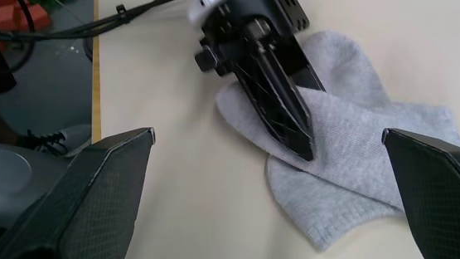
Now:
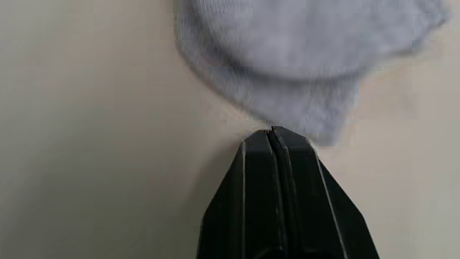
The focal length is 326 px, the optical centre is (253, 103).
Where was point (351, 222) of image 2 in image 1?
on the gripper
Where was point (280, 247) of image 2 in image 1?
on the gripper
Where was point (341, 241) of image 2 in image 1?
on the gripper
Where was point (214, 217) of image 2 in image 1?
on the gripper
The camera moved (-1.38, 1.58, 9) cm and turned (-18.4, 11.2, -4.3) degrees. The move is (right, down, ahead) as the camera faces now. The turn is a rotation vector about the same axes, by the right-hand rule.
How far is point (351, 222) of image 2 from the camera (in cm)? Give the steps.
Same point in image 1: it moves with the camera, so can't triangulate
Depth by eye ~ 6.2 cm
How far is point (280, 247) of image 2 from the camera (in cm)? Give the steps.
Same point in image 1: it moves with the camera, so can't triangulate
Depth by eye ~ 5.7 cm
